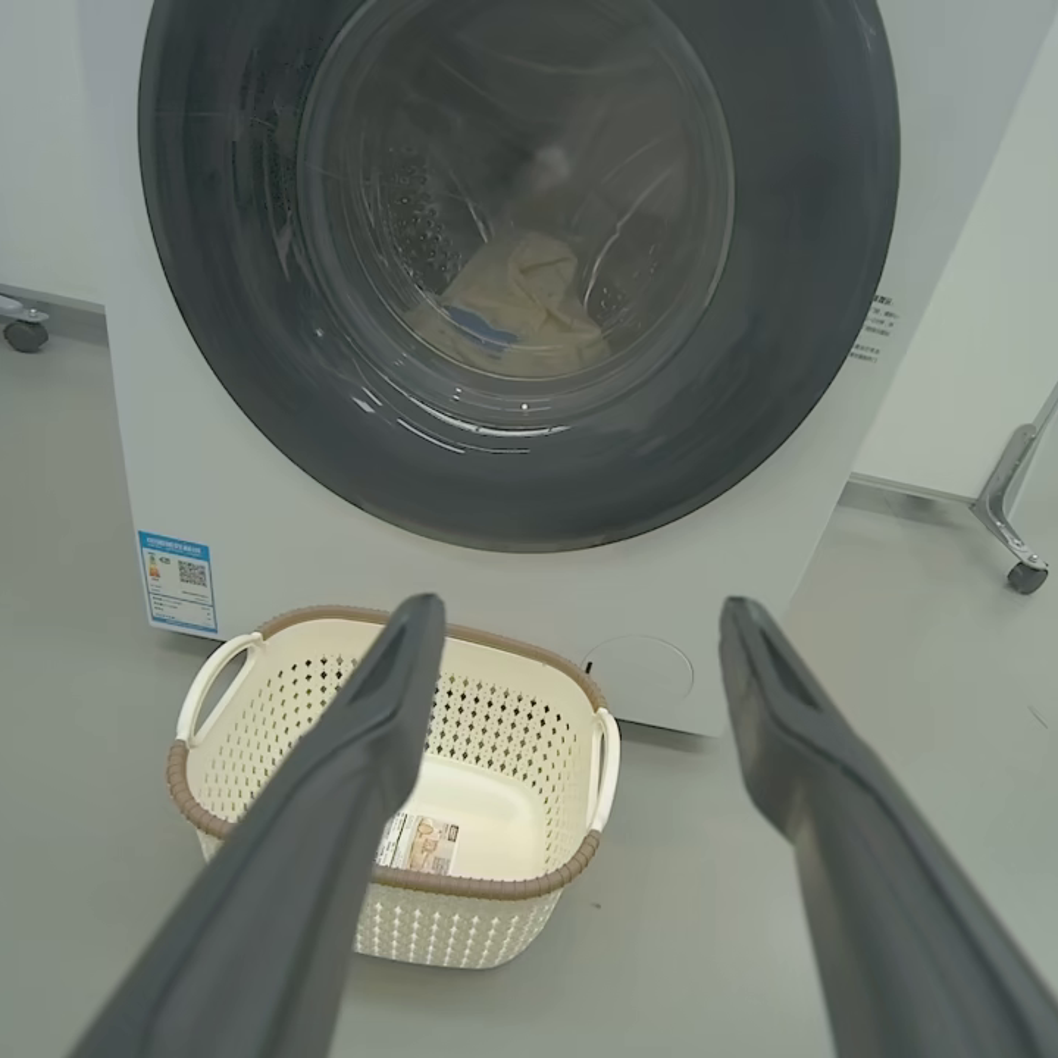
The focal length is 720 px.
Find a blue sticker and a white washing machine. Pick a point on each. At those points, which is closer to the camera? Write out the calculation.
Blue sticker: pixel (175, 560), depth ~ 62.2 cm
White washing machine: pixel (463, 409), depth ~ 55.3 cm
Comparison: 55.3 < 62.2
Closer to the camera: white washing machine
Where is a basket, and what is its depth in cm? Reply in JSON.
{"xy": [515, 788], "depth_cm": 61.7}
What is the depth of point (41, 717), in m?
0.590
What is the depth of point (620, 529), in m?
0.530
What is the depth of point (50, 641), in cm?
66.1
